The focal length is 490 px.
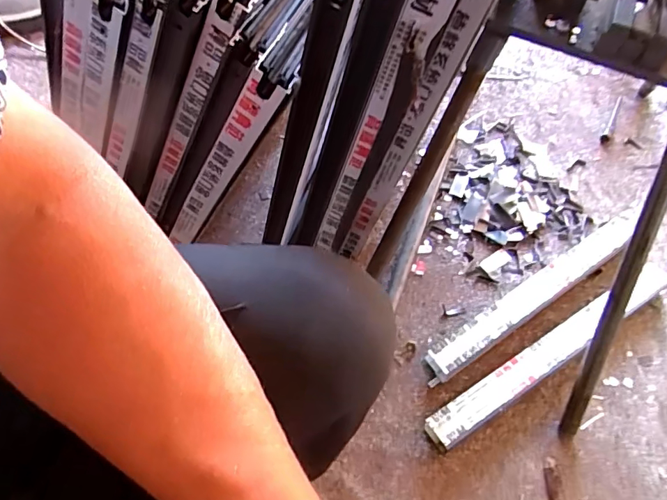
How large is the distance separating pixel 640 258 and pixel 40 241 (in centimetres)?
64.4

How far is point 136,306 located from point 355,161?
1.160 feet

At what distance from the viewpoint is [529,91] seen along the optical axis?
1.010 meters

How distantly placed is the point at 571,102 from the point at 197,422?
3.385ft

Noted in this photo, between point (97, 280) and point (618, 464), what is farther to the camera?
point (618, 464)

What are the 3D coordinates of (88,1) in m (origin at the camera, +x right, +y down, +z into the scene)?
(-0.220, -0.223, 0.441)

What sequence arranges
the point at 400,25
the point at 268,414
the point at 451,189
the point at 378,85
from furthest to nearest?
the point at 451,189 → the point at 378,85 → the point at 400,25 → the point at 268,414

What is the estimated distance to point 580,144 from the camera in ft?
3.114

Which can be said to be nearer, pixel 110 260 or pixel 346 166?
pixel 110 260

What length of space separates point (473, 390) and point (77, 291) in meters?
0.596

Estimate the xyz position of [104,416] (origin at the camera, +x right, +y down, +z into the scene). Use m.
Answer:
(-0.096, 0.070, 0.207)

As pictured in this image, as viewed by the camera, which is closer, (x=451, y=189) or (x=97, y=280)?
(x=97, y=280)

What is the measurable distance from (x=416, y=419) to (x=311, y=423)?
0.453 meters

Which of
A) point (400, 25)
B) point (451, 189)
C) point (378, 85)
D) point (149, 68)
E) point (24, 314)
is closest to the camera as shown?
point (24, 314)

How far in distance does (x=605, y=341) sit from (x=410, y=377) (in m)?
0.261

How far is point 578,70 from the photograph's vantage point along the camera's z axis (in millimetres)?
1035

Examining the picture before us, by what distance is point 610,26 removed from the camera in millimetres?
518

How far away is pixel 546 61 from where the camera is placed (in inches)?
41.38

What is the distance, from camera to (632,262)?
611mm

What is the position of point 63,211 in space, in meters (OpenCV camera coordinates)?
(-0.109, -0.016, 0.199)

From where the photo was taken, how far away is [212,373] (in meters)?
0.222

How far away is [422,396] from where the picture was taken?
2.300 feet

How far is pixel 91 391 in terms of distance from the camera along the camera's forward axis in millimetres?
204
